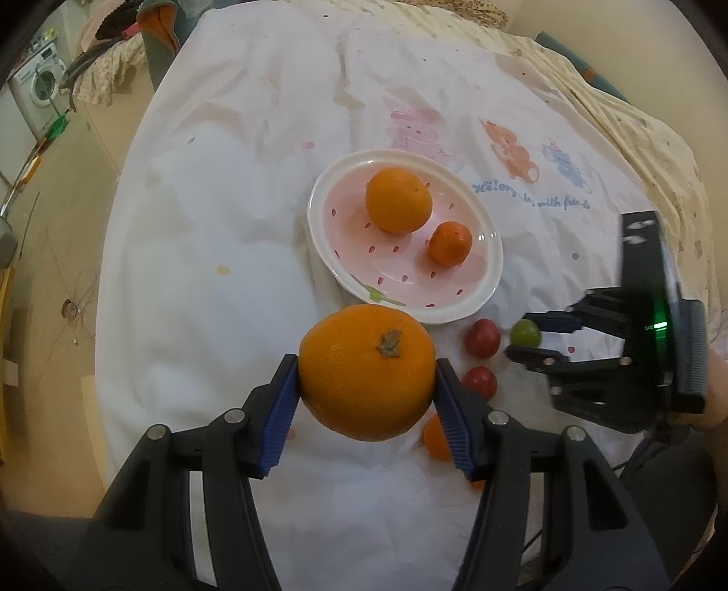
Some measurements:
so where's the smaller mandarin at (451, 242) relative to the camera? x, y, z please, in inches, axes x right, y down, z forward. 3.0, -1.7, 9.5
